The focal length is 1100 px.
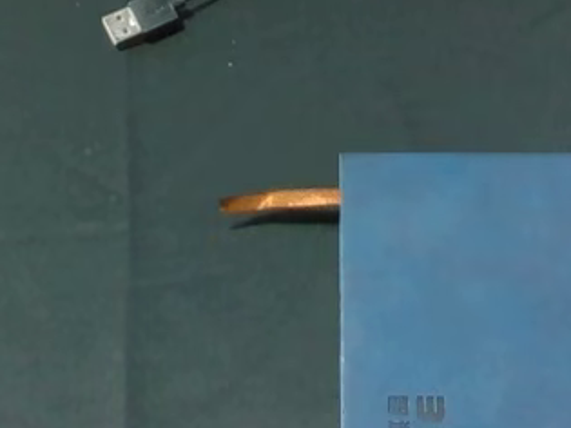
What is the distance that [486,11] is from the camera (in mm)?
466

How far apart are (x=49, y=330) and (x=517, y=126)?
195 millimetres

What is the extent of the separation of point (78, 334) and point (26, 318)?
2.1 centimetres

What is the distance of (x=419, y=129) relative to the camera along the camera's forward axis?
1.423 ft

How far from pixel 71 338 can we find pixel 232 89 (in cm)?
12.4

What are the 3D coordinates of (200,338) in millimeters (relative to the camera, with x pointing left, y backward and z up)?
(30, -386, -44)

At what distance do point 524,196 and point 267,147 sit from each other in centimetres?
10.2

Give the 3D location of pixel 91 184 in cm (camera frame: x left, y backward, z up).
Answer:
(7.5, -42.6, 1.2)

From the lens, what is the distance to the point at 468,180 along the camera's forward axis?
40.3 cm

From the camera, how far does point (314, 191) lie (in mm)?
409

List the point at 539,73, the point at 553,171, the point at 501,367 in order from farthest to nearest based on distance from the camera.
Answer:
the point at 539,73, the point at 553,171, the point at 501,367

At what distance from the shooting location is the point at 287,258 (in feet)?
1.32

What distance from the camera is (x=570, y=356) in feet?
1.19

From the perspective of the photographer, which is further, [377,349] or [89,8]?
[89,8]

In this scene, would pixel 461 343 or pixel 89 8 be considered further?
pixel 89 8

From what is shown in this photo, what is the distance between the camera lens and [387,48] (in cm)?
45.8

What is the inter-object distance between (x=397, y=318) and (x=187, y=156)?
0.11m

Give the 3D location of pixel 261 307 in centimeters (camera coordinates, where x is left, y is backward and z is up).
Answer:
(0.8, -39.2, -3.3)

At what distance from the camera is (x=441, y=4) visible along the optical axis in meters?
0.47

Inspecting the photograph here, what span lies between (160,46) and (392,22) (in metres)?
0.10

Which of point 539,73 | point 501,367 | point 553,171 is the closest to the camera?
point 501,367

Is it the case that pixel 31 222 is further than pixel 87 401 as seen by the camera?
Yes

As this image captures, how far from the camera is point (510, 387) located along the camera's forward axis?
358mm
